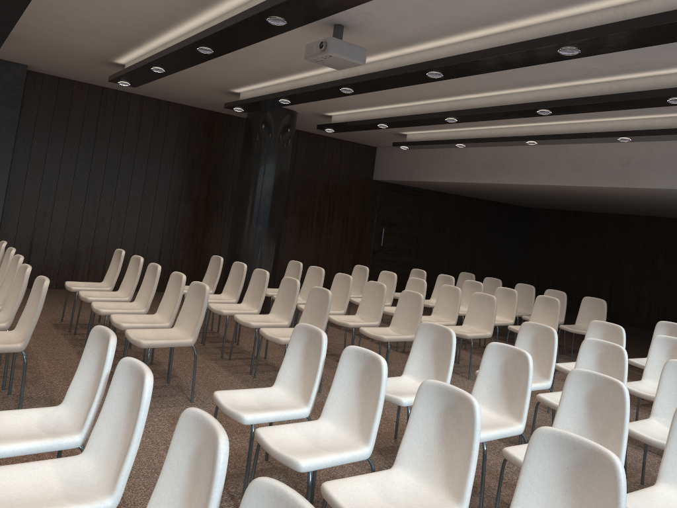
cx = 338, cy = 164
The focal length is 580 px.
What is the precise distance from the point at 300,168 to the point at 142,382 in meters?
8.97

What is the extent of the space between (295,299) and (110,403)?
11.5 feet

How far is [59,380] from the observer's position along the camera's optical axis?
469 cm

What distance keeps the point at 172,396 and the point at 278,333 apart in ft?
3.55

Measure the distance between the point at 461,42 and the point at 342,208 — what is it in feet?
23.9

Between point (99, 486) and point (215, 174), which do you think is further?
point (215, 174)

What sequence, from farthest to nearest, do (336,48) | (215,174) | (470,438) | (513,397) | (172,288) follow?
1. (215,174)
2. (172,288)
3. (336,48)
4. (513,397)
5. (470,438)

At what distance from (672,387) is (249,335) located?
15.4ft

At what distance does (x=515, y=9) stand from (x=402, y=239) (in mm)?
9185

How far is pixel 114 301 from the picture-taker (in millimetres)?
5968

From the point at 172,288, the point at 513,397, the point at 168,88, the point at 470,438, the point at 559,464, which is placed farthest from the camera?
the point at 168,88

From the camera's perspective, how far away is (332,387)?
3.21m

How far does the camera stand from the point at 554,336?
4.78 metres

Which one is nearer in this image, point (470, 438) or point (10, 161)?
point (470, 438)

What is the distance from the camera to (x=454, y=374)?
6530 millimetres

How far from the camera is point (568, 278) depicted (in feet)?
46.5

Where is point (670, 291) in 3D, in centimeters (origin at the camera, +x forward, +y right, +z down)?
(1227, 703, 268)

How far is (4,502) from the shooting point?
2.02 metres

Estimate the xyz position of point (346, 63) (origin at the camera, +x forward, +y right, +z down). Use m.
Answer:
(4.77, 0.07, -0.83)

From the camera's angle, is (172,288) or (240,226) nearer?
(172,288)

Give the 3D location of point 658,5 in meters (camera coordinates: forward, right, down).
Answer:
(3.51, 1.94, -0.96)

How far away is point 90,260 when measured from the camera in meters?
8.98

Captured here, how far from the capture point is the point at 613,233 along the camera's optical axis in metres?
13.5
